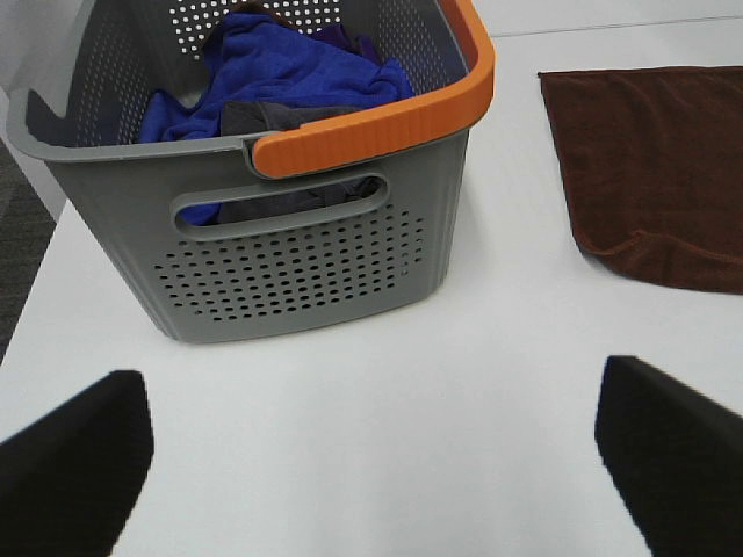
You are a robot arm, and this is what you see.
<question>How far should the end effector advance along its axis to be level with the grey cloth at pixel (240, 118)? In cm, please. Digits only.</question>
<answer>40.5</answer>
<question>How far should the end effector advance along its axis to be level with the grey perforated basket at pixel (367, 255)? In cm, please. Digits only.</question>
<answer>24.7</answer>
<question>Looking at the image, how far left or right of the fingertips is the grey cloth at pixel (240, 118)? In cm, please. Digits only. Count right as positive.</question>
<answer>-10.5</answer>
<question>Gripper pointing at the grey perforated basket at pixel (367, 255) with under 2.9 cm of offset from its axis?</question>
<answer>No.</answer>
